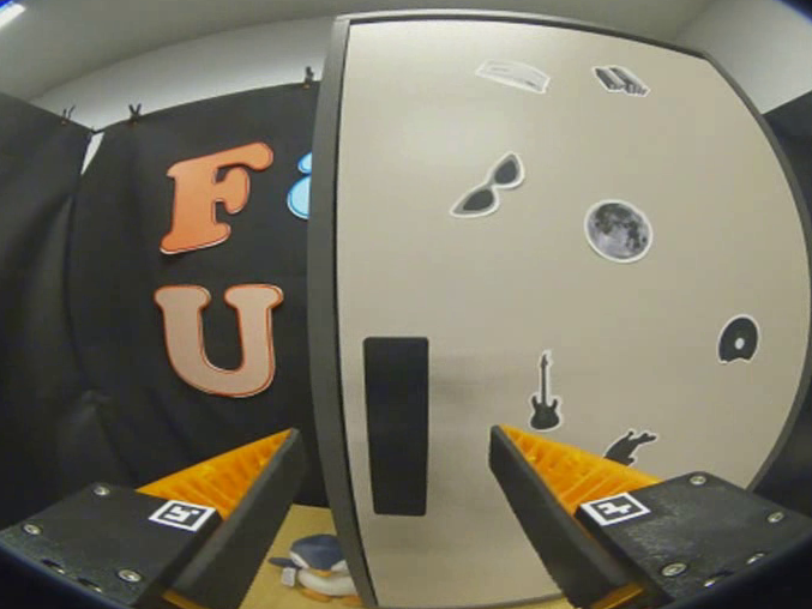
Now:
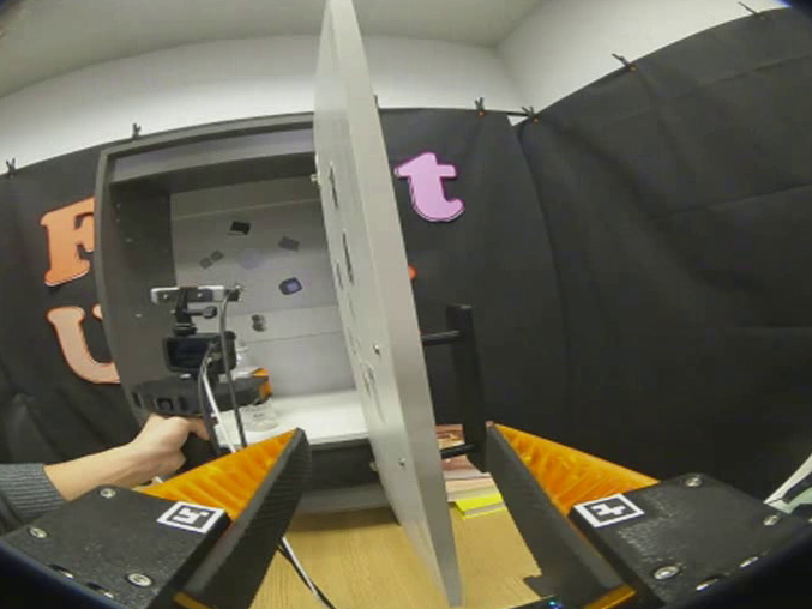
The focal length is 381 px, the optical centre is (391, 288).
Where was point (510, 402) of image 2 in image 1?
hidden
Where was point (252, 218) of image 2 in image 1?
hidden
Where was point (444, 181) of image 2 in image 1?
hidden
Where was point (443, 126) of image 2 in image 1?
hidden
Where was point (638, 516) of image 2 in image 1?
on the gripper
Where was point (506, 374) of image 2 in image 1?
hidden
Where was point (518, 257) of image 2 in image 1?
hidden
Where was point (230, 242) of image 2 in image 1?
hidden
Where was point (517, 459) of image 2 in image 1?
on the gripper
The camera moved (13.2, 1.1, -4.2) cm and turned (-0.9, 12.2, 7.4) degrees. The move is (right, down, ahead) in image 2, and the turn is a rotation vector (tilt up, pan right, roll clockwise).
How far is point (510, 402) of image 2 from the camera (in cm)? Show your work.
In image 1: hidden, so can't triangulate
Depth ≈ 119.9 cm
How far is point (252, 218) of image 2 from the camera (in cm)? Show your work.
In image 1: hidden, so can't triangulate
Depth ≈ 92.9 cm
